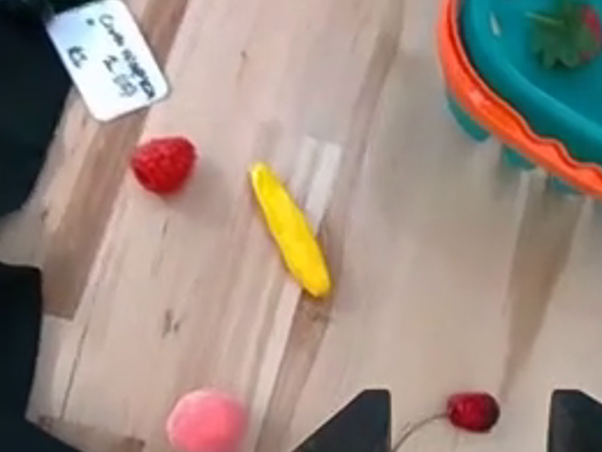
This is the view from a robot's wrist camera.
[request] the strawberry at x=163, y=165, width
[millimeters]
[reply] 26mm
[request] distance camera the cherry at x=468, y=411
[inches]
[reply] 13in
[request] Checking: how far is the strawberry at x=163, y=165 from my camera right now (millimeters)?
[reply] 319mm
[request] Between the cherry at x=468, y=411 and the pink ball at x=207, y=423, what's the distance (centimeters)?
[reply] 12cm
